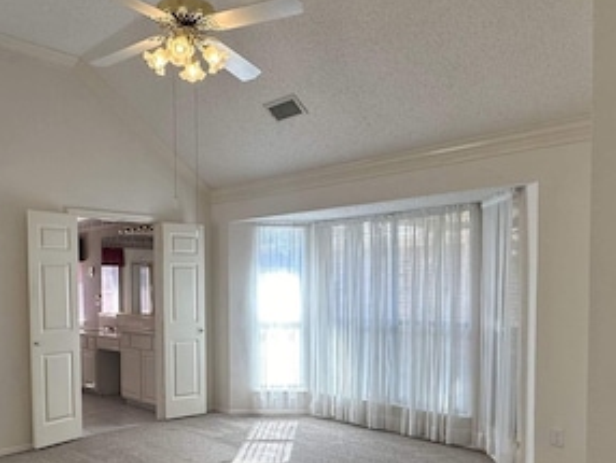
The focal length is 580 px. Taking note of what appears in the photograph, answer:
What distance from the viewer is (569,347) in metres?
3.90

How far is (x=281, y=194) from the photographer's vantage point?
5.89m

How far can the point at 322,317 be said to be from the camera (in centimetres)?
604

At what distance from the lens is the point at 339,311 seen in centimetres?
591

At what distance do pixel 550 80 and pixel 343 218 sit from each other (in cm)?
254

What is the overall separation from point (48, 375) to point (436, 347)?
11.3 ft

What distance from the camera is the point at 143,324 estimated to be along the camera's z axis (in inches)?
255

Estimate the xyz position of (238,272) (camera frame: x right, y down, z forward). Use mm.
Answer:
(-782, 480, 6234)

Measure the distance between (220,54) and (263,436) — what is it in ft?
11.9

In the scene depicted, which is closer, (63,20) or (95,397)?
(63,20)

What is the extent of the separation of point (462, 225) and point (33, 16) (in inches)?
149

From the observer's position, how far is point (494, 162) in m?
4.41

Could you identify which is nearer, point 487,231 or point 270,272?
point 487,231

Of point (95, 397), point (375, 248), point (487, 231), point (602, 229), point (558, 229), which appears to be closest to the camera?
point (602, 229)

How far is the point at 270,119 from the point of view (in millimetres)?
5073

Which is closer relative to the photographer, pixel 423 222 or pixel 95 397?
pixel 423 222

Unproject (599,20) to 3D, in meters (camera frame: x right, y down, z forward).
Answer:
(1.23, -0.87, 2.69)

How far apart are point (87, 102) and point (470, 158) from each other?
3482 millimetres

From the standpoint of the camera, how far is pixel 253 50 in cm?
439

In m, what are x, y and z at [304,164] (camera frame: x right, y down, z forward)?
(-0.05, -0.59, 5.59)

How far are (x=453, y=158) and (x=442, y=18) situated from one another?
1.27 metres

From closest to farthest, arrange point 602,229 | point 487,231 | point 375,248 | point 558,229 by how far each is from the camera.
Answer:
point 602,229 → point 558,229 → point 487,231 → point 375,248

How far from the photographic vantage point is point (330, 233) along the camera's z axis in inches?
240
